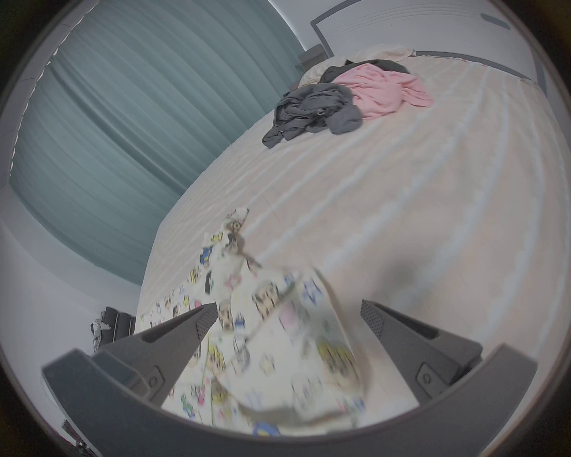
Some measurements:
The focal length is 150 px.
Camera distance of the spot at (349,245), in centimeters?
16.2 centimeters
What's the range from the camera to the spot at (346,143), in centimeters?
26.0 centimeters
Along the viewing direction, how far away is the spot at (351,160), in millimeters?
229 millimeters
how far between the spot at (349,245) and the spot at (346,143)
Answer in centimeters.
21.3 centimeters
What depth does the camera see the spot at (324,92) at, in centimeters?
26.9 centimeters
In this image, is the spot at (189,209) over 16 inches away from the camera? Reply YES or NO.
YES
